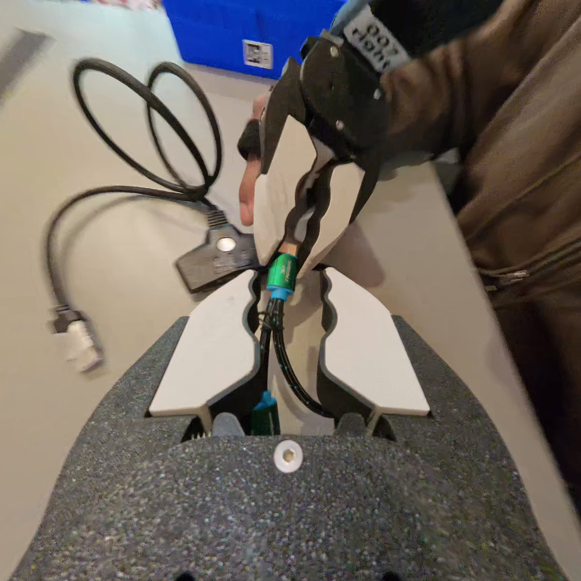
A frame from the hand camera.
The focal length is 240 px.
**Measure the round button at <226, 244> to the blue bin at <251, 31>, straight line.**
341 millimeters.

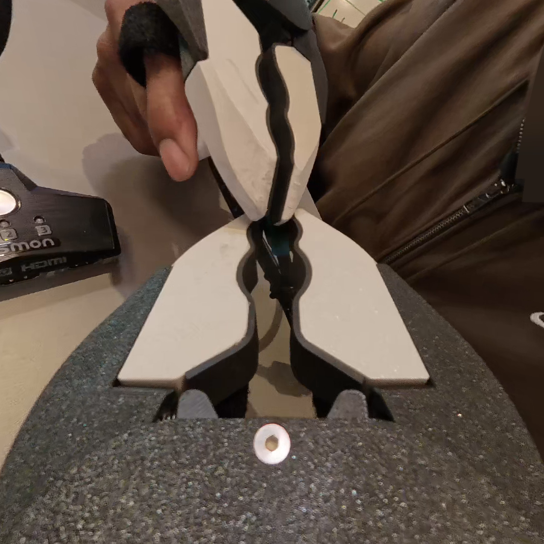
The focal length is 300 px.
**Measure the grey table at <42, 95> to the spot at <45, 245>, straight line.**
138 millimeters.

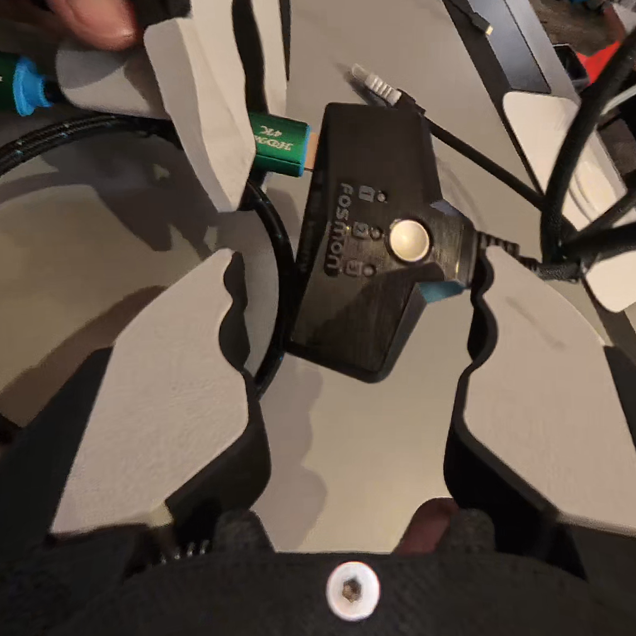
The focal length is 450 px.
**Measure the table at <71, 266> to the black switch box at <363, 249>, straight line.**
119 millimeters.

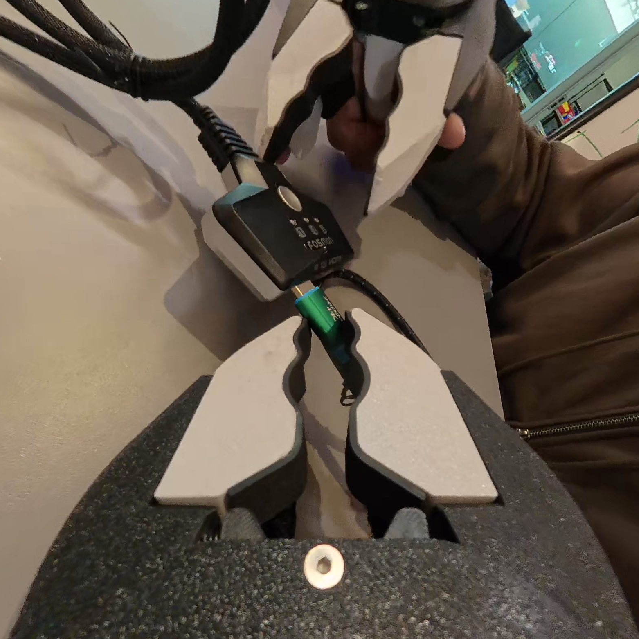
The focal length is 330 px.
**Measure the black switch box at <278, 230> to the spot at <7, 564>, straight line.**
133 millimeters.

